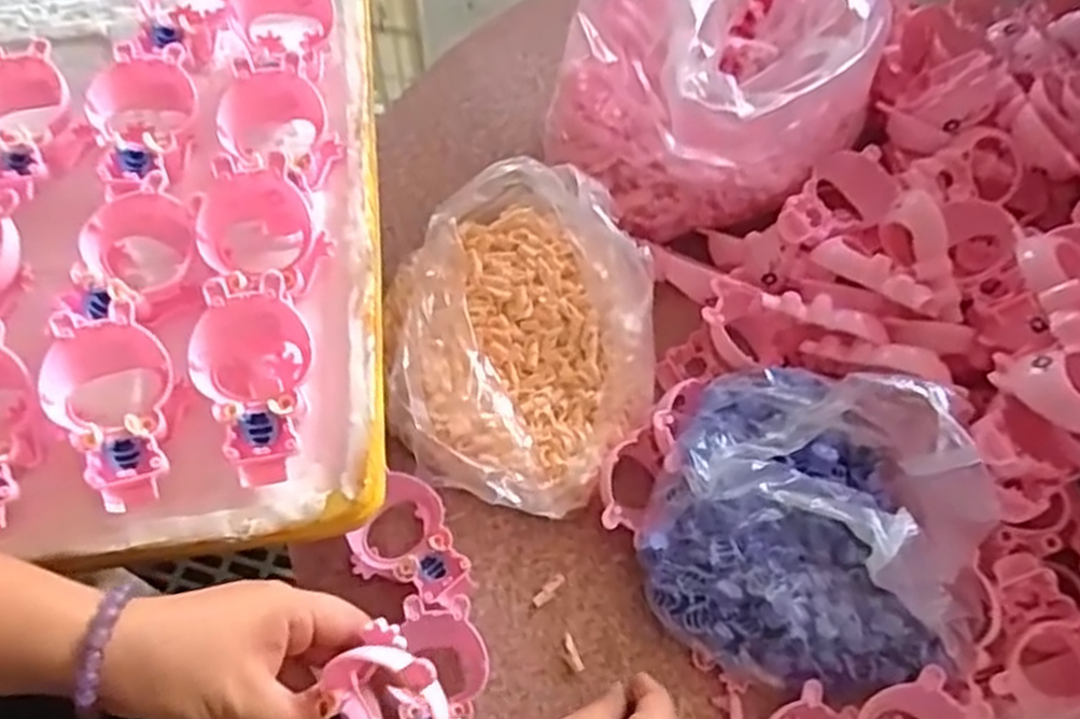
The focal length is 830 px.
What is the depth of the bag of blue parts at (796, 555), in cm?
48.3
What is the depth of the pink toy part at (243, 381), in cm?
42.1
